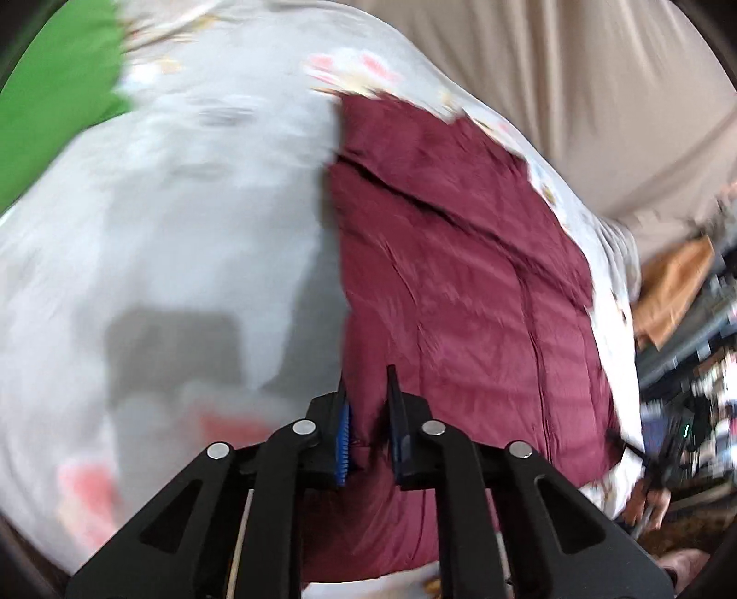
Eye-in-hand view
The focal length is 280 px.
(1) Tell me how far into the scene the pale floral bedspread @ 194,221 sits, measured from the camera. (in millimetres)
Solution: I'd estimate 168 mm.
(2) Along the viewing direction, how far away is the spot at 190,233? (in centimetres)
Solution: 16.3 cm or so.
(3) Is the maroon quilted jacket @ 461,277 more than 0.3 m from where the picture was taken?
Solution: No
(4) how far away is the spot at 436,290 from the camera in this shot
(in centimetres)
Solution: Roughly 18.6 cm from the viewpoint.
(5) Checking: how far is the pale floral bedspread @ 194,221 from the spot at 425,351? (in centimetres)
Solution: approx 17.6 cm
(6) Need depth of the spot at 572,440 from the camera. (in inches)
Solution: Roughly 7.5 in from the viewpoint.
